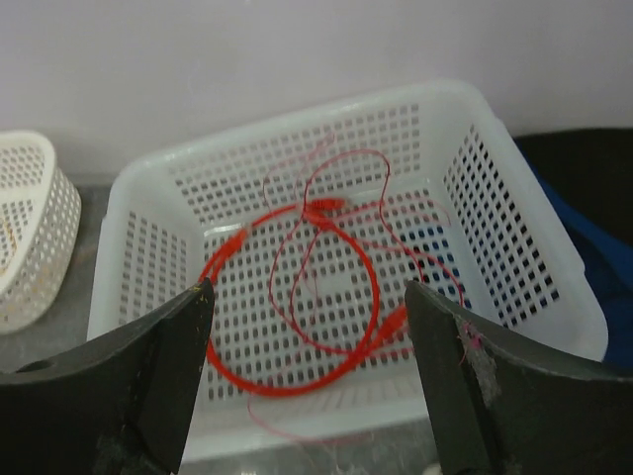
Which has the larger depth value, the spot at (603, 219) or the spot at (37, 263)? Answer: the spot at (37, 263)
Give the pixel coordinates of a white basket. Answer: (539, 306)
Can you tell how far the spot at (391, 402) is from the camera? Answer: roughly 23 cm
